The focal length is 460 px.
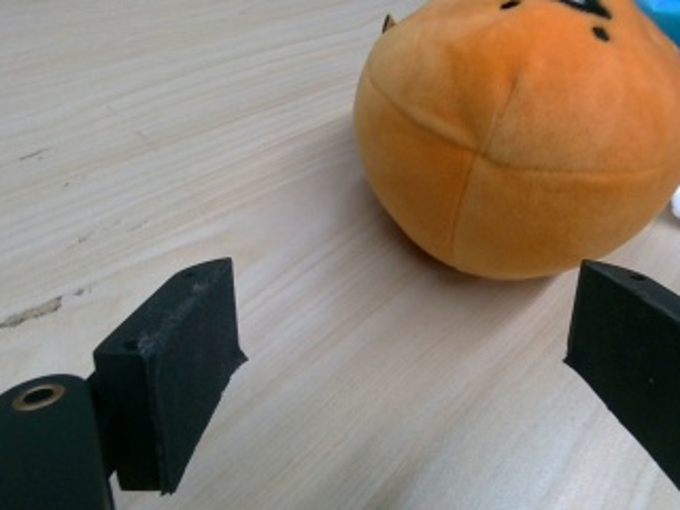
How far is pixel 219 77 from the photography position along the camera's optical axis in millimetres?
272

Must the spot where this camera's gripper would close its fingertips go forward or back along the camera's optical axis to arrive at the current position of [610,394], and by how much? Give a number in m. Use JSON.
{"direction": "back", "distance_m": 0.031}

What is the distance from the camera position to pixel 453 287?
0.192m

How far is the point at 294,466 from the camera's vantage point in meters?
0.141

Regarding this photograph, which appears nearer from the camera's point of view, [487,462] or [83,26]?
[487,462]

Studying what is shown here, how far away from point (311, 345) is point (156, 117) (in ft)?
0.497

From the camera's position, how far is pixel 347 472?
5.58 inches

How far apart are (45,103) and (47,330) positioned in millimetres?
137

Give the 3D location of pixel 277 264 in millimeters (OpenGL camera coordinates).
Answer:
(-25, -4, -189)

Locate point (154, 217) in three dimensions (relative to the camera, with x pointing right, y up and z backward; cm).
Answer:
(-7.8, 1.6, -19.8)

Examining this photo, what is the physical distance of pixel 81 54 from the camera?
270mm

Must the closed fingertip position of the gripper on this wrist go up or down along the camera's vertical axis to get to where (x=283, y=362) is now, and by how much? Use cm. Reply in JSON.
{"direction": "down", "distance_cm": 3.0}

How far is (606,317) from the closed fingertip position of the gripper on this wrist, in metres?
0.045

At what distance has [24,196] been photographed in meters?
0.197

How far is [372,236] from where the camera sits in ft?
0.674

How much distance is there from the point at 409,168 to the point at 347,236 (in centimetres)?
6.4

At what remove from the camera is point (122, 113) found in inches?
9.44

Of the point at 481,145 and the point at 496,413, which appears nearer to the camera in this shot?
the point at 481,145

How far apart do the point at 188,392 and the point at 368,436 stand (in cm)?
8.9

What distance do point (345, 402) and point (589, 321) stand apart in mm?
89

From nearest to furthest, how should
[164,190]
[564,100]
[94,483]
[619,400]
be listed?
[94,483] < [619,400] < [564,100] < [164,190]

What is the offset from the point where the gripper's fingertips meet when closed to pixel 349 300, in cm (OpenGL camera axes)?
(-1.1, -1.0, -6.9)

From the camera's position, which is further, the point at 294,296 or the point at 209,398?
the point at 294,296

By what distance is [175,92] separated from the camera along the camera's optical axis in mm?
257

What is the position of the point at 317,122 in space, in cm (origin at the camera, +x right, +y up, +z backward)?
(-1.2, 7.3, -25.6)

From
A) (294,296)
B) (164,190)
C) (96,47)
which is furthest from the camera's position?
(96,47)
